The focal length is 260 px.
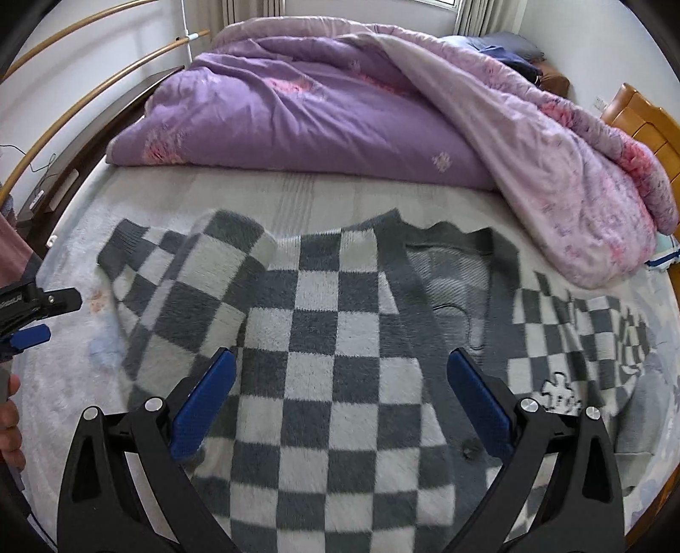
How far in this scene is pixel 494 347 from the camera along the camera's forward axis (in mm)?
279

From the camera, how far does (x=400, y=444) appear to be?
222mm

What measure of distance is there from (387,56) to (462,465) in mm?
711

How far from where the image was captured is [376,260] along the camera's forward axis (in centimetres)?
32.3

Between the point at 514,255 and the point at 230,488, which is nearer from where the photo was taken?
the point at 230,488

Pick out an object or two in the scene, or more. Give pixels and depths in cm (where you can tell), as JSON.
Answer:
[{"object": "folded grey garment", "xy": [637, 407]}, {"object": "wooden headboard", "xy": [637, 118]}, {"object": "grey-and-white checked cardigan", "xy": [336, 340], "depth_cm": 27.5}, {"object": "V-neck", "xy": [450, 271], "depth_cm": 32.7}]

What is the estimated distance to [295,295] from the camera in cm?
29.6

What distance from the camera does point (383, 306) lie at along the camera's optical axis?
29.8 centimetres

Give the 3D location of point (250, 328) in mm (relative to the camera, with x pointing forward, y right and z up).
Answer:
(271, -95, -57)

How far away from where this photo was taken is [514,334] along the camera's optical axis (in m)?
0.288

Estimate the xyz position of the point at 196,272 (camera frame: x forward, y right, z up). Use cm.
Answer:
(19.3, -11.6, 0.3)

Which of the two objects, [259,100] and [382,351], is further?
[259,100]

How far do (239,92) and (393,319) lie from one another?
1.598 feet

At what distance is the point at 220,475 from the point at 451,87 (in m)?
0.653

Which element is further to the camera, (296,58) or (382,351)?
(296,58)

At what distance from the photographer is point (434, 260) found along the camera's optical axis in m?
0.333

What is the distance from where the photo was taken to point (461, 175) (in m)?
0.396

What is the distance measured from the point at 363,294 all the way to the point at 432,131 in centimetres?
30.4
